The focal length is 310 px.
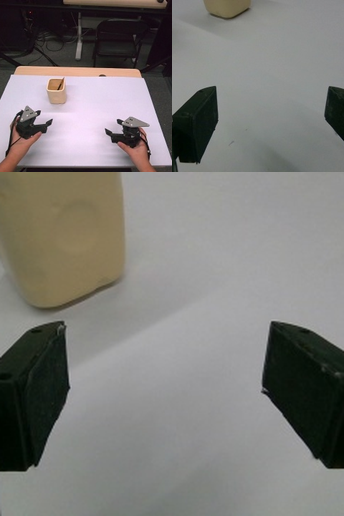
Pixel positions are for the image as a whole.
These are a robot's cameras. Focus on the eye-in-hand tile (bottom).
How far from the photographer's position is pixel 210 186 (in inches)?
14.01

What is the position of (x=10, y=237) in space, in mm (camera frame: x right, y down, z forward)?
(-93, -62, 172)

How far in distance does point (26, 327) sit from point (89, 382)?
6.7 cm

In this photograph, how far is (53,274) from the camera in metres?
0.20

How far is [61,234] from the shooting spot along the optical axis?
182 mm

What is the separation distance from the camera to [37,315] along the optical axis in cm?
22.2

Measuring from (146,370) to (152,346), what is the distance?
0.02 m

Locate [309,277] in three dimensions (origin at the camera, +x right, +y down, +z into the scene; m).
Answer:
(0.114, -0.056, 0.269)

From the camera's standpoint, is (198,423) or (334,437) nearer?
(334,437)

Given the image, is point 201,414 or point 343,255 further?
point 343,255

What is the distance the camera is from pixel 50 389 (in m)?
0.09

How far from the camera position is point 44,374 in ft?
0.27

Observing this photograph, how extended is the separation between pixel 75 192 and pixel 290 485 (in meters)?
0.20

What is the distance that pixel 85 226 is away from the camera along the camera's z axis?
189mm

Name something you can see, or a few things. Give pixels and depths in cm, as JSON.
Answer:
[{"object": "cup", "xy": [59, 230], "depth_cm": 17.9}]

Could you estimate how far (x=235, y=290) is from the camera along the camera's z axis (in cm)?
25.3

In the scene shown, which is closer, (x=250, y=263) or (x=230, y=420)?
(x=230, y=420)

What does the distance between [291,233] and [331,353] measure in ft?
0.85
